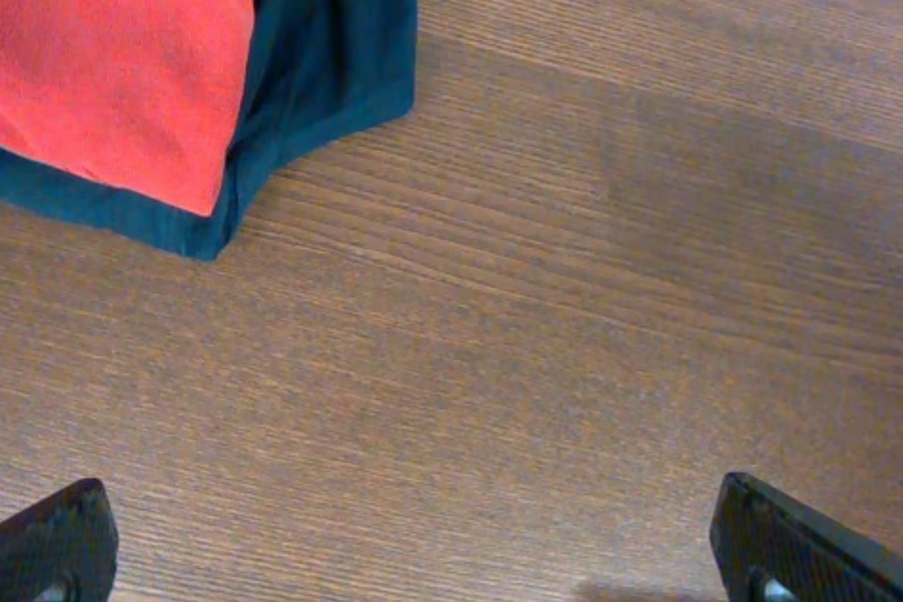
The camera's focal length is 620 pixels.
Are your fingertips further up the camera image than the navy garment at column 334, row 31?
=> no
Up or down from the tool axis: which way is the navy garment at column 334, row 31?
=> up
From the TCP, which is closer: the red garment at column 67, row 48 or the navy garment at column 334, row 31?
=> red garment
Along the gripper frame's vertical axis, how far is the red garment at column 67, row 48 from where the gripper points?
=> up: 5.9 cm
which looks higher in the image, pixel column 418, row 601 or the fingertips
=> the fingertips
